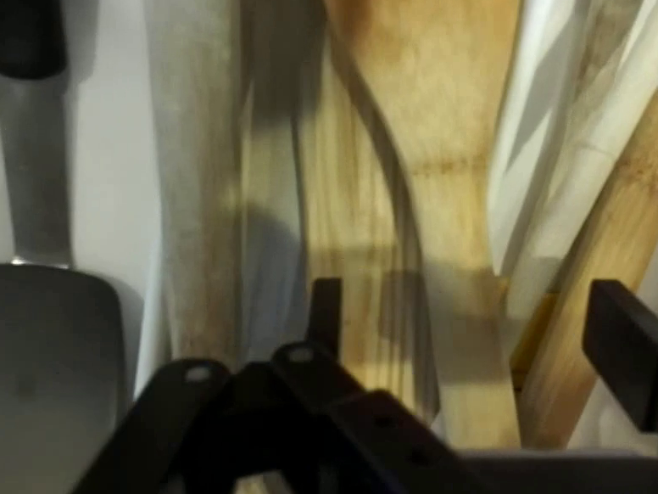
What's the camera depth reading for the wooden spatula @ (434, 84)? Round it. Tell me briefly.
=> Looks like 0.17 m.
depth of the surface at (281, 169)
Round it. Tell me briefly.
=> 0.19 m.
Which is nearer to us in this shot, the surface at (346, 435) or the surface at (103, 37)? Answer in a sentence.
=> It's the surface at (346, 435).
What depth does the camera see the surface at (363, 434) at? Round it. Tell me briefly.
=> 0.09 m, roughly.
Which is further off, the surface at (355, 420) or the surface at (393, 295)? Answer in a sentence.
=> The surface at (393, 295) is farther.
